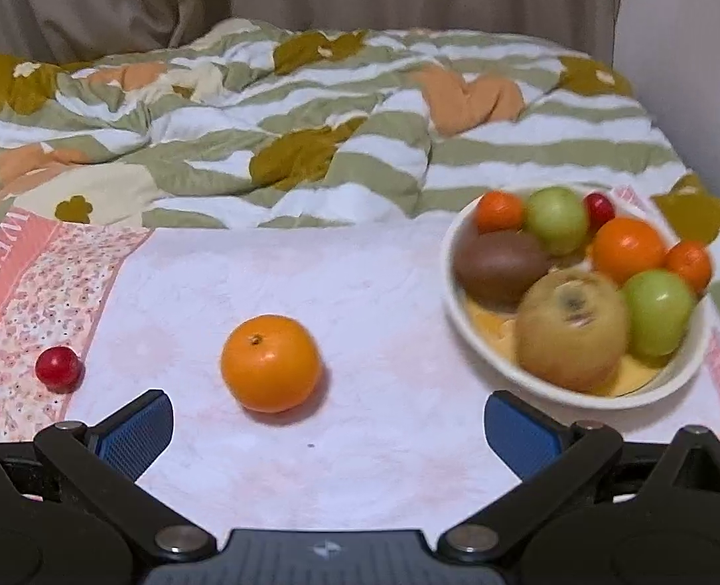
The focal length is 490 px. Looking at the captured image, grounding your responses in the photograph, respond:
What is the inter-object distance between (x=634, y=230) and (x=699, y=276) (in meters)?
0.060

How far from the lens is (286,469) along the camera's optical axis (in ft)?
0.877

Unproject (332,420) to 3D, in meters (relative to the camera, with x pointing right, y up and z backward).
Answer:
(-0.016, -0.076, -0.288)

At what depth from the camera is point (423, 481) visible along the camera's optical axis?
0.260 metres

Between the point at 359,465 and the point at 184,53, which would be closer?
the point at 359,465

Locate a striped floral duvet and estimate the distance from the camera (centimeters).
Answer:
[252,135], 81.9 centimeters

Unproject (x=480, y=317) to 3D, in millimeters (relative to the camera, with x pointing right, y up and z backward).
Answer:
(80, -16, -325)

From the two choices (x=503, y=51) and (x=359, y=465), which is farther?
(x=503, y=51)

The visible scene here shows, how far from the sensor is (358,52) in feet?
3.442

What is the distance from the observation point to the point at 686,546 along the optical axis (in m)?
0.049

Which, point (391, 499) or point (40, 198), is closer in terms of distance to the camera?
point (391, 499)

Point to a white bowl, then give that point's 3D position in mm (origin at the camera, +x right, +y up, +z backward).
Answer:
(677, 381), at (191, -54, -250)

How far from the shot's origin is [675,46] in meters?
0.869

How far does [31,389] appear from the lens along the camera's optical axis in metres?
0.303

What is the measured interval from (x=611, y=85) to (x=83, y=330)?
1.104 m

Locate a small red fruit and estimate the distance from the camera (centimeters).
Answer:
[58, 368], 29.4 centimeters

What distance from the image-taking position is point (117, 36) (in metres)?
1.145

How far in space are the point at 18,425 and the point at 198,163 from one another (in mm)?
598

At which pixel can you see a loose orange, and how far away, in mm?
(270, 362), 267 mm

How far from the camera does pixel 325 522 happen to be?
246 mm

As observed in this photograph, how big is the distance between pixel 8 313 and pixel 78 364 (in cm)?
11.8
